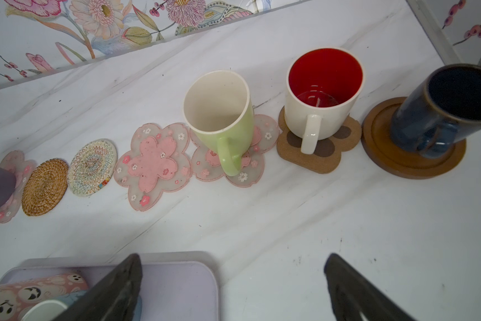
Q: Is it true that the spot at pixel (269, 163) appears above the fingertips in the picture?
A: Yes.
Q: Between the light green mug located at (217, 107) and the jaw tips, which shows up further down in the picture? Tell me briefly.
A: The jaw tips are further down in the picture.
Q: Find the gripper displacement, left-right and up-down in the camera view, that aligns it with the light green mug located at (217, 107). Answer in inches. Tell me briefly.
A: Shift 1 inch to the left and 1 inch up.
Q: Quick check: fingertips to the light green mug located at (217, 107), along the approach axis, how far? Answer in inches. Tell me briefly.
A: 8 inches more.
